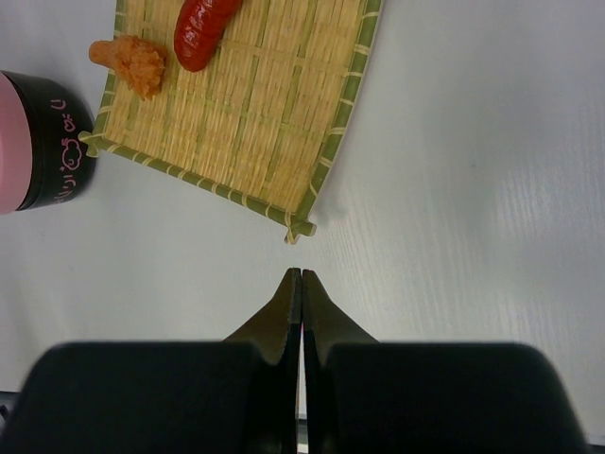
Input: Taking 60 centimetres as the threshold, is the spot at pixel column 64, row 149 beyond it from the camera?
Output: no
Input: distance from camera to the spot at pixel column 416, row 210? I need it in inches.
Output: 9.2 inches from the camera.
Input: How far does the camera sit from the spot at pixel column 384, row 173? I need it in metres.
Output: Approximately 0.237 metres.
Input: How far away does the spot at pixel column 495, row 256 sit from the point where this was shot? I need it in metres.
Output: It's 0.219 metres away.
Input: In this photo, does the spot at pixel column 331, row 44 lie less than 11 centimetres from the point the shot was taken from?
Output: no
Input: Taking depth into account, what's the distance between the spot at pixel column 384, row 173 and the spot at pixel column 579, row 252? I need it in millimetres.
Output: It's about 117 millimetres.
